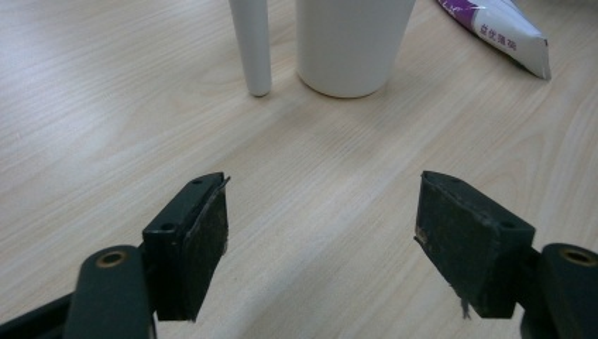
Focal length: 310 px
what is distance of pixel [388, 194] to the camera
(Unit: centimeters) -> Approx. 16.9 centimeters.
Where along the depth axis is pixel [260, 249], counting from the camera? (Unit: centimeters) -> Approx. 14.9 centimeters.
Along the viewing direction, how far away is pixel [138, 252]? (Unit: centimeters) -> Approx. 6.7 centimeters.
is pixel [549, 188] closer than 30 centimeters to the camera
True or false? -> True.
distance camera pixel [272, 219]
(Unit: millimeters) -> Approx. 159 millimeters.
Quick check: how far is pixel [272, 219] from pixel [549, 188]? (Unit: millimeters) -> Approx. 158 millimeters.
